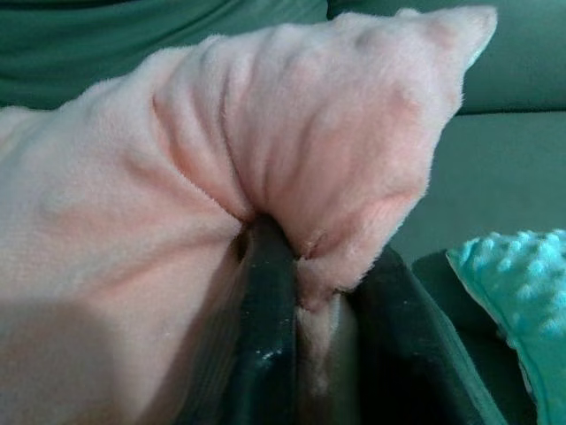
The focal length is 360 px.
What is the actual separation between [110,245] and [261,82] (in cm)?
5.3

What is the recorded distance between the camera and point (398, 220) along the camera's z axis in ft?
0.23

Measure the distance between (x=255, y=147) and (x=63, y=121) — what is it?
0.180ft

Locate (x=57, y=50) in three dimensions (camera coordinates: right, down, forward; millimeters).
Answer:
(-236, -168, 371)

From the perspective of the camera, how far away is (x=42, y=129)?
98mm

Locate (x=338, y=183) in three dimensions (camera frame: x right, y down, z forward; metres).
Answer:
(0.011, -0.005, 0.071)

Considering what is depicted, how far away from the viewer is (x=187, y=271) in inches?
3.55

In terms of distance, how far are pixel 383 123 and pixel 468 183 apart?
351 millimetres

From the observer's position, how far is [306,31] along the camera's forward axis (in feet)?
0.32

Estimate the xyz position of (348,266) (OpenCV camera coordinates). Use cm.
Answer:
(1.2, 1.0, 6.8)

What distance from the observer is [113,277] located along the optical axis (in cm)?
8.2

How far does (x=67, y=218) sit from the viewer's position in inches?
3.24

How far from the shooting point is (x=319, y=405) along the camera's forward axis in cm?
6.6

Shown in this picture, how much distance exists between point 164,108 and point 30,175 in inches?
1.42

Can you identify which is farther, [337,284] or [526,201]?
[526,201]

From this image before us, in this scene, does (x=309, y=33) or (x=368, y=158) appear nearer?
(x=368, y=158)

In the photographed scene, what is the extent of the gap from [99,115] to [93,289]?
45 mm

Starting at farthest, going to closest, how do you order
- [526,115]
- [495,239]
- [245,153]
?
[526,115] → [495,239] → [245,153]

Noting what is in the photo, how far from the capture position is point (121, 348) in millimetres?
77

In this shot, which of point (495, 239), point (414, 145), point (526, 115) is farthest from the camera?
point (526, 115)

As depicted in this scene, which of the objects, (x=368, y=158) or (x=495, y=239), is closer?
(x=368, y=158)

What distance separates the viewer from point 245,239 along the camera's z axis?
0.10 m

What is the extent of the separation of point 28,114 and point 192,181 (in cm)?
6.3
